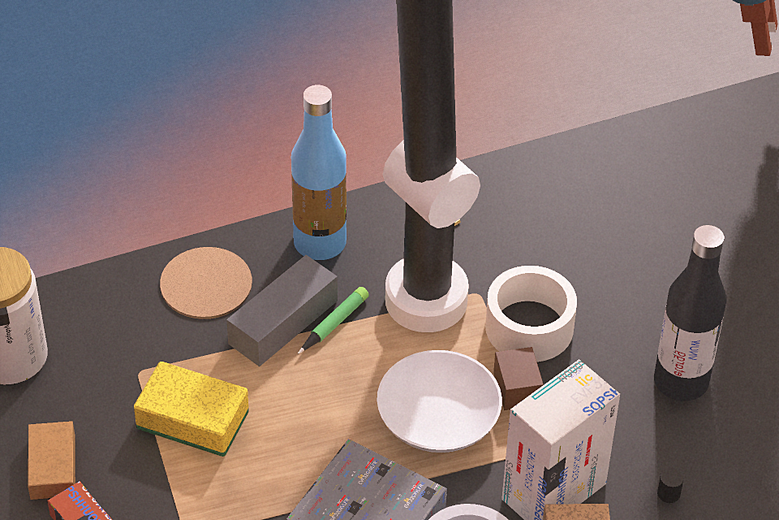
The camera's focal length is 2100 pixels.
1. Along the viewing direction, how far away is the point at [751, 176]?
Close to 2.47 m.
2. need distance the cap at [670, 485] to the bowl at [439, 400]
Straight line: 0.26 m.
3. Guess how far the cap at [670, 485] is from the lens.
The depth is 2.15 m.
4. Is the marker at [335, 318] less than 1 m away from where the picture was taken? Yes or no?
No.
5. Find which of the bottle at [319, 180] and the point at [669, 93] lies farther from the camera.
The point at [669, 93] is more distant.
6. What's the depth to the bowl at [439, 400]?
Roughly 2.24 m.
7. What's the as-the-crow-flies distance from the point at [139, 232] to the marker at [335, 318]?
The distance is about 1.31 m.
8. Is the point at [542, 293] in excess of 1 m from the lens? Yes or no?
Yes.
